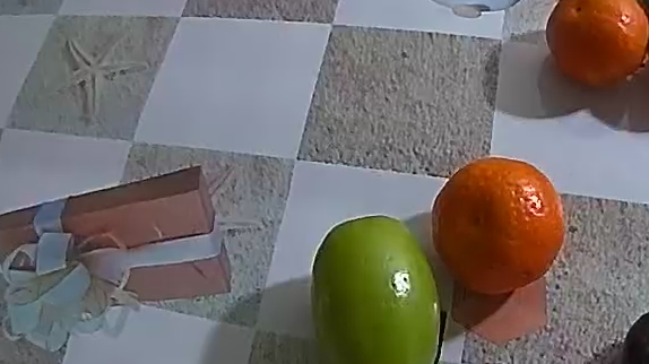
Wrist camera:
Using the orange at (500, 231) as the anchor, which vertical direction in the image is the green fruit at (374, 297)? Answer up or down.
down
Would a person carrying the orange at (500, 231) over to the green fruit at (374, 297) have to move it toward the right or the left side of the photo?
left
Is the orange at (500, 231) narrow enough for a parallel gripper with a 7 centimetres stroke?
Yes
